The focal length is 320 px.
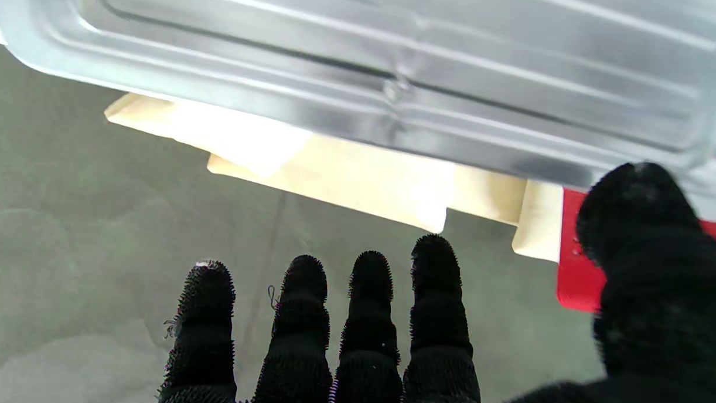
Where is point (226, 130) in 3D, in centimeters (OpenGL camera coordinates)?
(-15.2, 8.2, -37.0)

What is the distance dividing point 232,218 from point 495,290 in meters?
0.40

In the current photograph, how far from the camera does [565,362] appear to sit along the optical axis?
19.73 inches

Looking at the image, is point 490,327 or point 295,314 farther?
point 490,327

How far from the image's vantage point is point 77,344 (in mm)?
328

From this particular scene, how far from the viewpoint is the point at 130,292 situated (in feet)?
1.16

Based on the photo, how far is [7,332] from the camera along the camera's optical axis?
311mm

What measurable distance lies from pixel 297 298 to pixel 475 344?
446mm

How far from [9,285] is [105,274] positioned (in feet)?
0.28

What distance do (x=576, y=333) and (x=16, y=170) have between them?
2.573ft

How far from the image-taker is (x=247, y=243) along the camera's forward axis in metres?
0.40

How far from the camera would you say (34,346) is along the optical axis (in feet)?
1.04

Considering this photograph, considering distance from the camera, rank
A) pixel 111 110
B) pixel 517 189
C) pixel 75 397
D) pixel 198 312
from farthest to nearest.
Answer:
pixel 517 189, pixel 111 110, pixel 75 397, pixel 198 312

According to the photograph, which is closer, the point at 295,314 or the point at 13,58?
the point at 295,314

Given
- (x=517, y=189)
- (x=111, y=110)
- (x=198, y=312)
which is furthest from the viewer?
(x=517, y=189)

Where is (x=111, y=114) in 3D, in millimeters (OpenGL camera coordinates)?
(-287, 101, -368)

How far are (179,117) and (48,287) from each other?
22.9 centimetres

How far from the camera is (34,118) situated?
34.7 cm

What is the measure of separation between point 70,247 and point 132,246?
6.0 centimetres

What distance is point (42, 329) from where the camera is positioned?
32.1cm

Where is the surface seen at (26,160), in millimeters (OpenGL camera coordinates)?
(-364, 45, -340)

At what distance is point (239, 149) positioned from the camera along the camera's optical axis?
388 millimetres

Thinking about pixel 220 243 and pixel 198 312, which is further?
pixel 220 243
